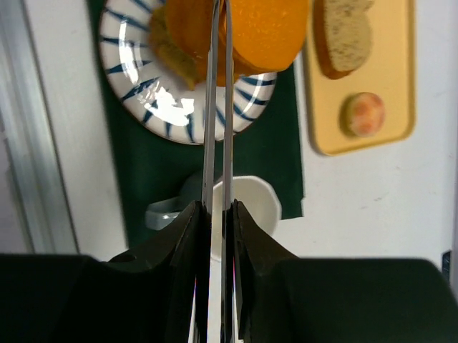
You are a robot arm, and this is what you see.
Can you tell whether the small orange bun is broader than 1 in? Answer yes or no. yes
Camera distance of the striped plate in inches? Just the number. 12.0
